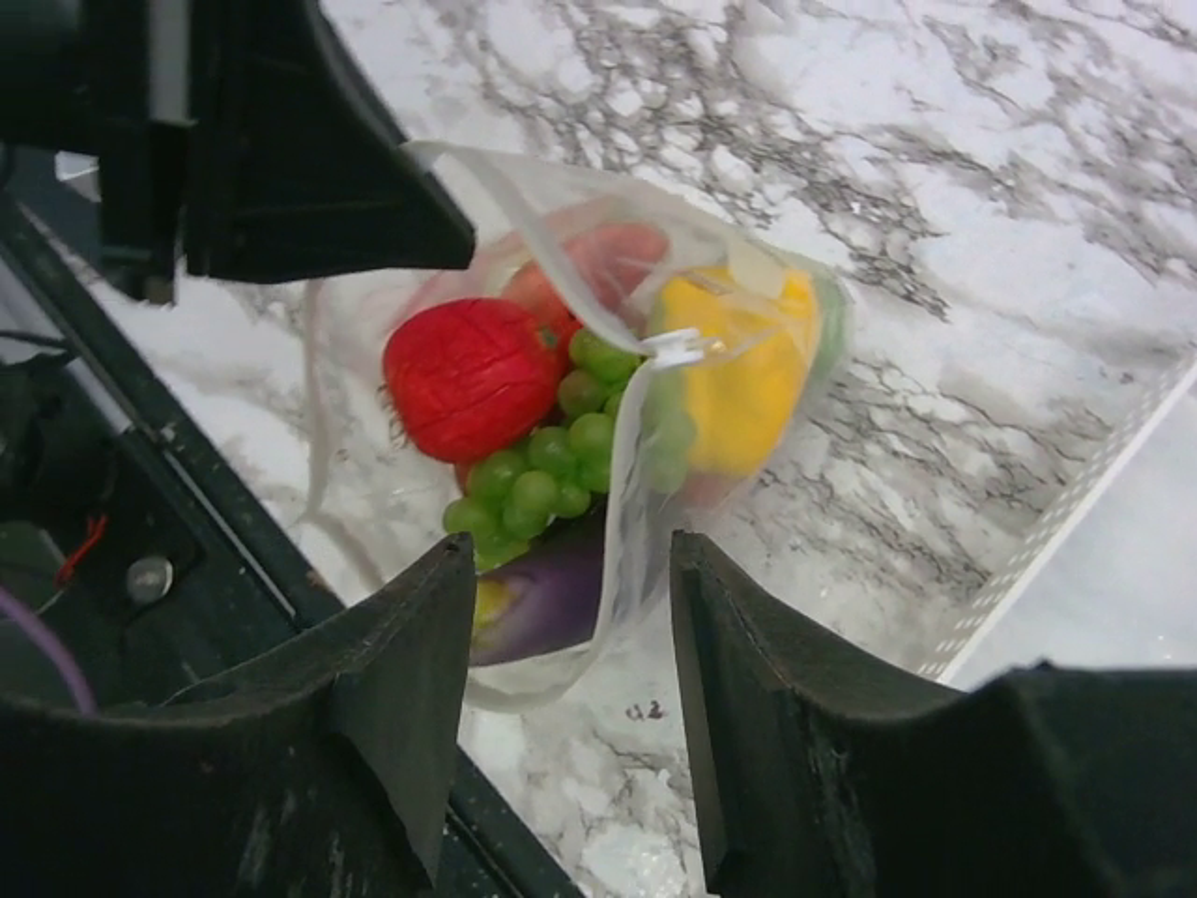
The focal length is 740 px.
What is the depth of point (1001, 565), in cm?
39.7
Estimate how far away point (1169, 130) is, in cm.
45.0
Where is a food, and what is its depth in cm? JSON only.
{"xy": [472, 369], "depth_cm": 27.3}
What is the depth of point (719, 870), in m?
0.10
